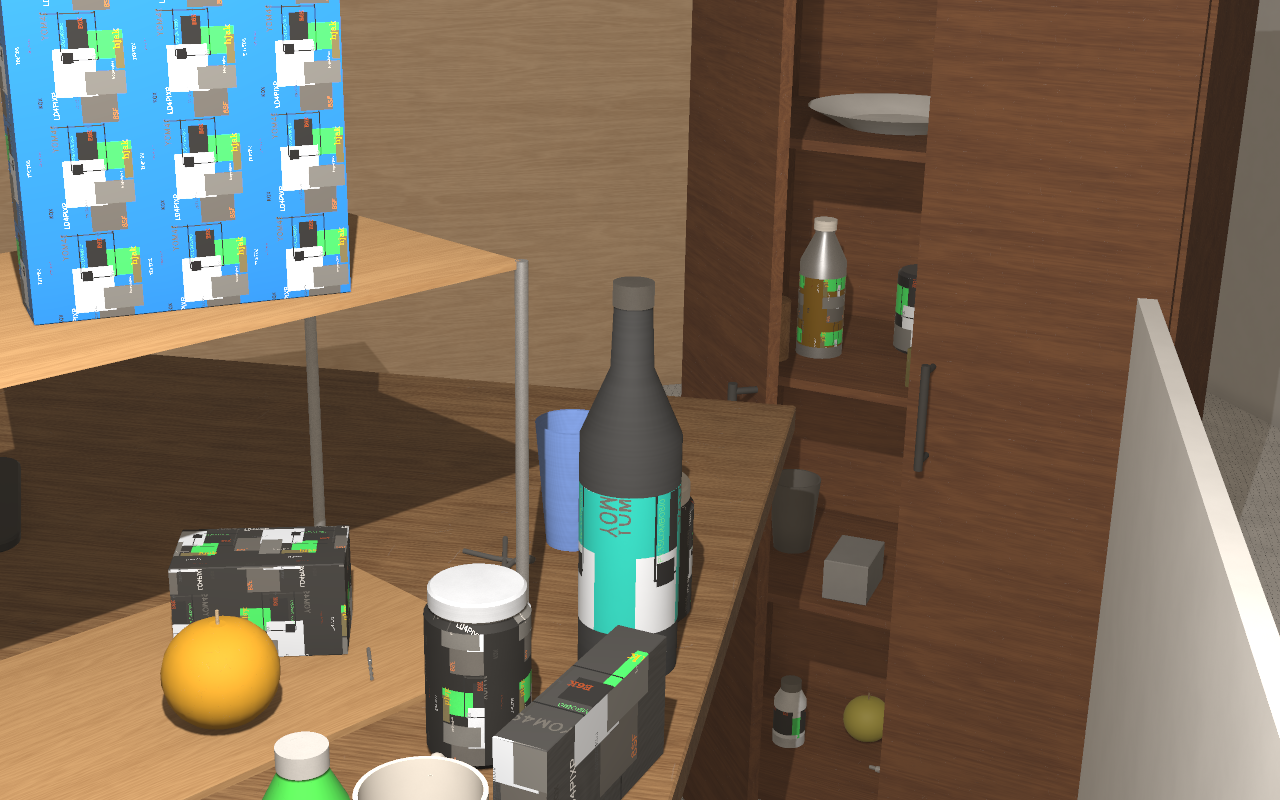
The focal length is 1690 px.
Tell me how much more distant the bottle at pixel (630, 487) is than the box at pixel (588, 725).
0.165 meters behind.
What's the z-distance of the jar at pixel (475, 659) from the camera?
It's roughly 1.118 meters from the lens.
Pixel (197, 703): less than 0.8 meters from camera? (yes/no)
No
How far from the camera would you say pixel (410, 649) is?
Roughly 1.302 meters.
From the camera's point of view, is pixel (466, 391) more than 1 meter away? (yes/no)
Yes
